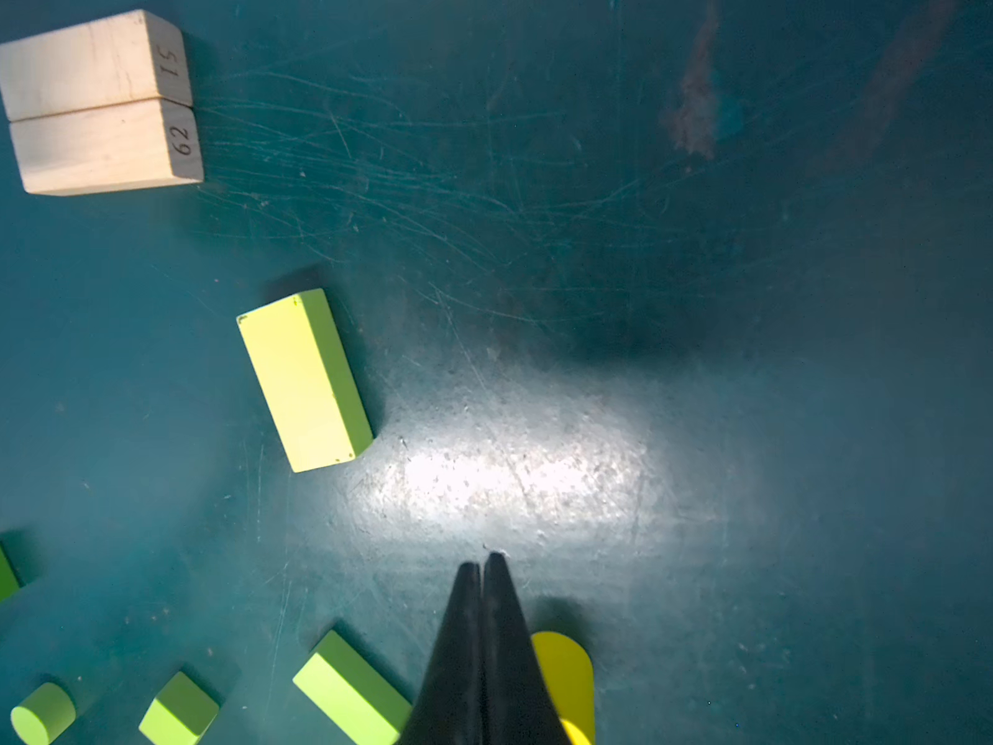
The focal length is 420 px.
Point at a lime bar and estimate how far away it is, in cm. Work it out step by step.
Position in the image: (291, 335)
Endpoints: (278, 301), (336, 463)
Apparent size = √((336 − 278)² + (463 − 301)²) = 172 px
True size ≈ 5.9 cm
Depth = focal length × true size / apparent size = 420 × 5.9 / 172 = 14.4 cm
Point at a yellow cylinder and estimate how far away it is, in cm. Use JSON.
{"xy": [568, 676], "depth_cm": 15.1}
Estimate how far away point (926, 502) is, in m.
0.12
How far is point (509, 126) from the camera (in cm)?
13.2
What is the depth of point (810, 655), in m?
0.14
